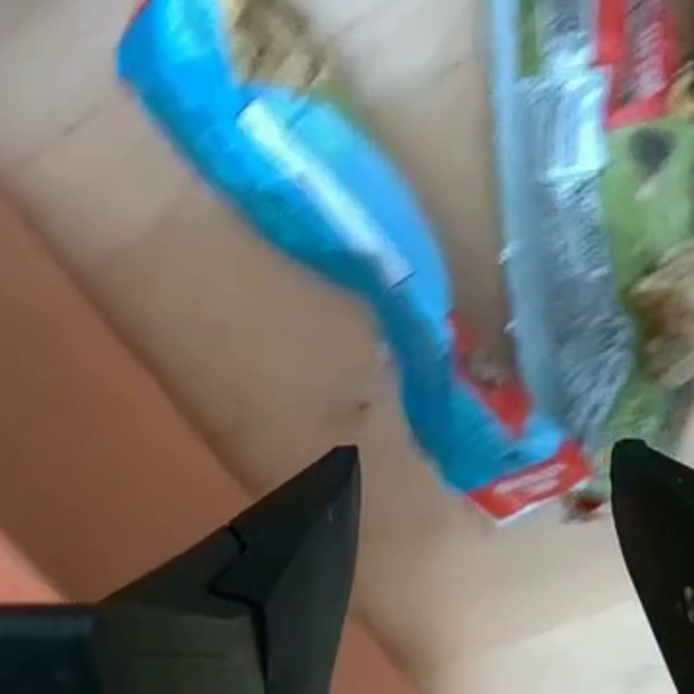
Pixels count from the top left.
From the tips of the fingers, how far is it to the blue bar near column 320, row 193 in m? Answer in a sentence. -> The gap between the jaw tips and the blue bar near column 320, row 193 is about 0.057 m.
